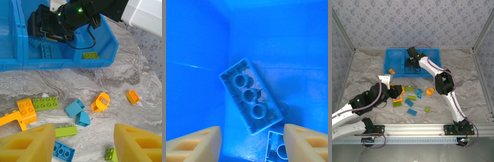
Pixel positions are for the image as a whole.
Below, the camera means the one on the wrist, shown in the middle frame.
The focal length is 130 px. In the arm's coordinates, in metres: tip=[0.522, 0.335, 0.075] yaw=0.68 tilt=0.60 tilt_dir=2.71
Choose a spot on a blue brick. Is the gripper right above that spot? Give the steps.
Blue brick: pixel (250, 96)
Going straight down, the gripper lands at: (260, 123)
Gap right in the picture ≈ -0.009 m
Gap up in the picture ≈ 0.024 m
Picture right, in the arm's axes = (cos(yaw), sin(yaw)) = (cos(0.68), sin(0.68)) = (0.778, 0.629)
Picture up, in the arm's axes = (-sin(yaw), cos(yaw)) = (-0.629, 0.778)
Move = gap right × picture right + gap up × picture up = -0.009 × (0.778, 0.629) + 0.024 × (-0.629, 0.778) = (-0.022, 0.013) m
Goal = tip + move = (0.522, 0.335) + (-0.022, 0.013) = (0.500, 0.348) m
Distance to move = √((-0.022)² + 0.013²) = 0.026 m
Lined up (within 0.02 m)? 0.026 ≥ 0.02, so no
